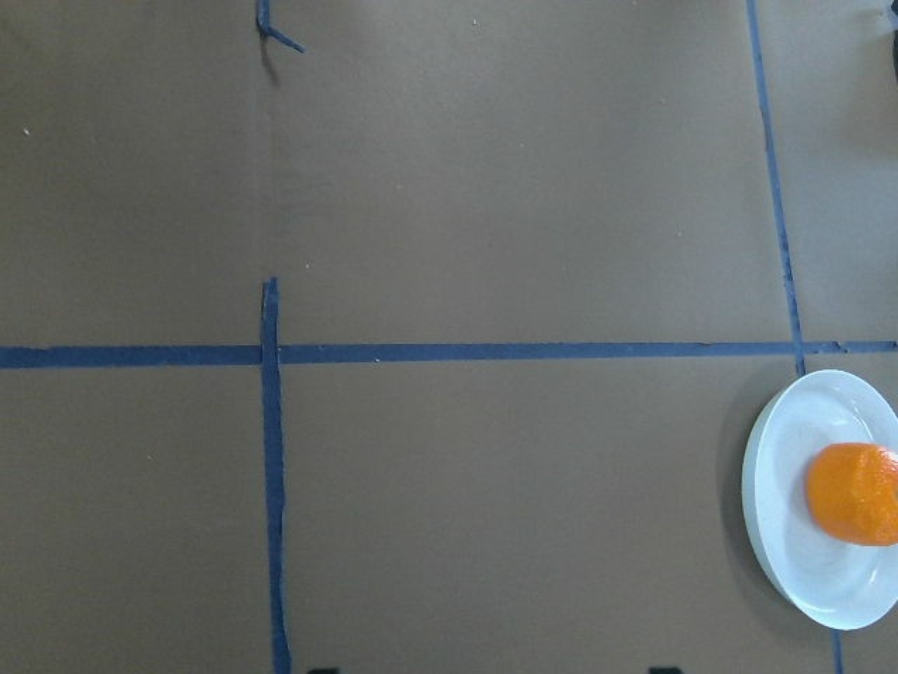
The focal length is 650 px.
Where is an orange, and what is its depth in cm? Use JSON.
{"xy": [852, 476], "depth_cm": 46.3}
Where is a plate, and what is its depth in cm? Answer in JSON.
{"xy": [843, 583], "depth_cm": 48.6}
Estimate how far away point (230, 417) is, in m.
0.319
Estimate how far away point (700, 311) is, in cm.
46.4
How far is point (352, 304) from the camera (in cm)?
35.4
